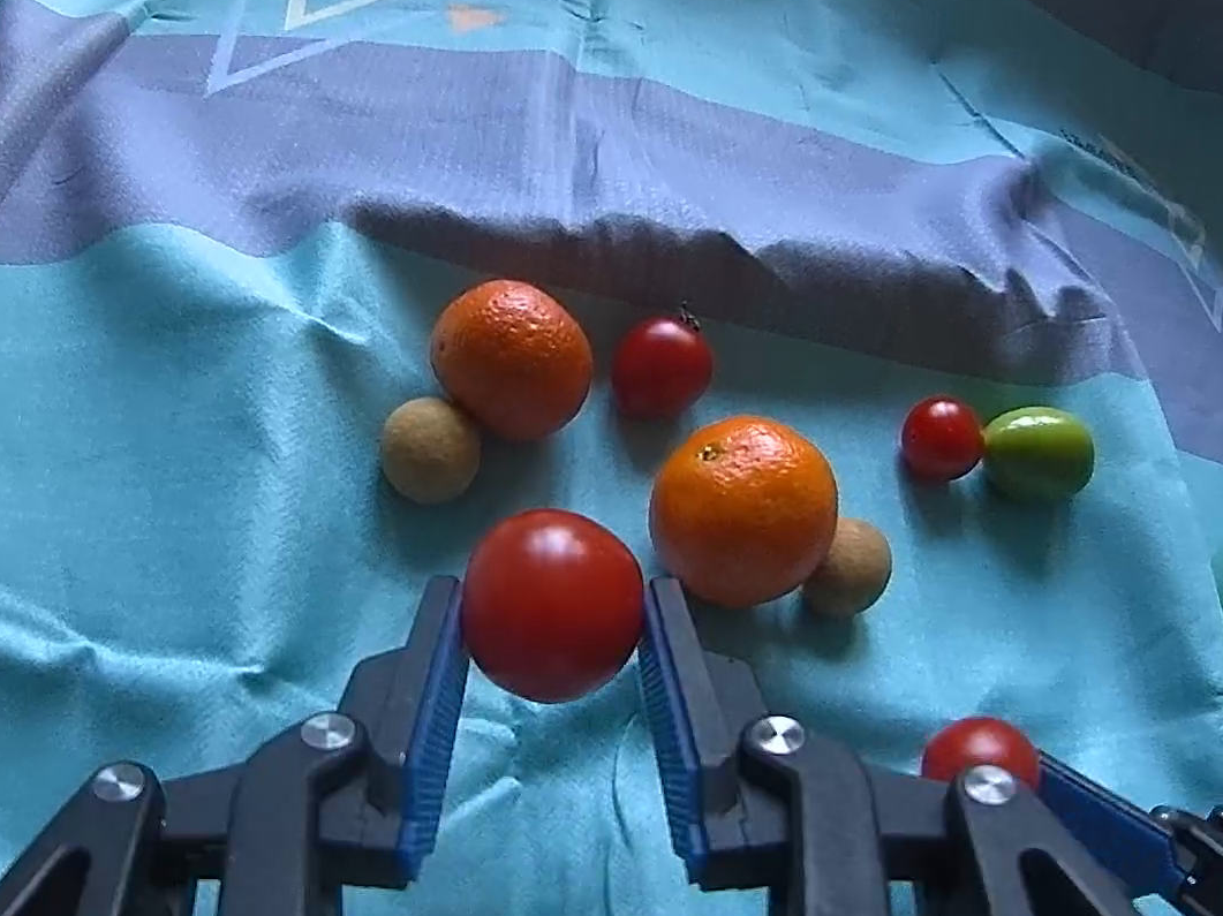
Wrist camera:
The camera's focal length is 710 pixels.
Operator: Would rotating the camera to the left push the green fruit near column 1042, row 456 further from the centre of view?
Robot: Yes
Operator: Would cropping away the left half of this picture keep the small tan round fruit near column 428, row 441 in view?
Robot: No
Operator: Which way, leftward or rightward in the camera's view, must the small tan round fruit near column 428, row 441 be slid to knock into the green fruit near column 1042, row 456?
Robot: Rightward
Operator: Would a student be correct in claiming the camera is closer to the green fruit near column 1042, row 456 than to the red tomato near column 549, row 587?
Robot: No
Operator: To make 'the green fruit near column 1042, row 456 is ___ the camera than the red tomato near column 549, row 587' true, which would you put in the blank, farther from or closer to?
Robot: Farther from
